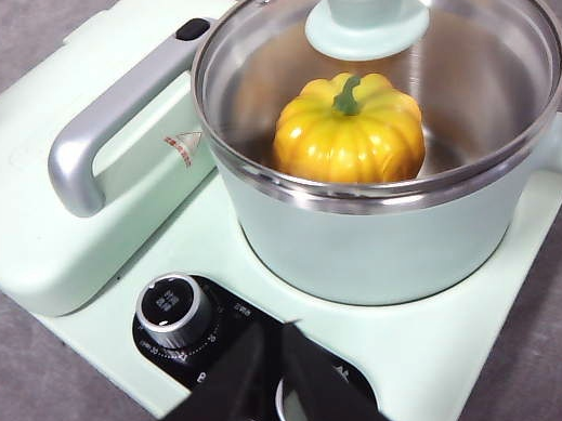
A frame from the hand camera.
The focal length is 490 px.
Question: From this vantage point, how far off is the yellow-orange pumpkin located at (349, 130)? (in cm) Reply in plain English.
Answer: Somewhere near 24.0 cm.

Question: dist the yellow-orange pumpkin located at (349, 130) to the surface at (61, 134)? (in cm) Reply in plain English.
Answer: Approximately 14.4 cm.

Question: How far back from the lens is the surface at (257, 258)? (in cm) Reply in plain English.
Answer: That's 26.9 cm.

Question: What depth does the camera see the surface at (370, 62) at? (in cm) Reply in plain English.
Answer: Looks like 19.9 cm.

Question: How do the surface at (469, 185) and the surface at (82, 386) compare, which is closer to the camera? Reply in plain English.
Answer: The surface at (469, 185) is nearer the lens.

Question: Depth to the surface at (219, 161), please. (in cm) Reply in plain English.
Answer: That's 21.1 cm.

